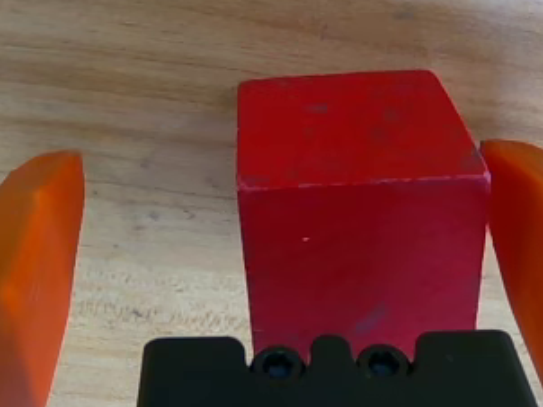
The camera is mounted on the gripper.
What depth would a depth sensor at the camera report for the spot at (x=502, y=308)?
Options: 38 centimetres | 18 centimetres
18 centimetres
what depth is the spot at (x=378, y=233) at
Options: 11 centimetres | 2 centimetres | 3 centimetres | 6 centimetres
11 centimetres
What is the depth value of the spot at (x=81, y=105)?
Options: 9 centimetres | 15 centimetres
15 centimetres
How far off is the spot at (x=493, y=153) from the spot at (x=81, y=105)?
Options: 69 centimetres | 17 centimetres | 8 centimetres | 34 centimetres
8 centimetres
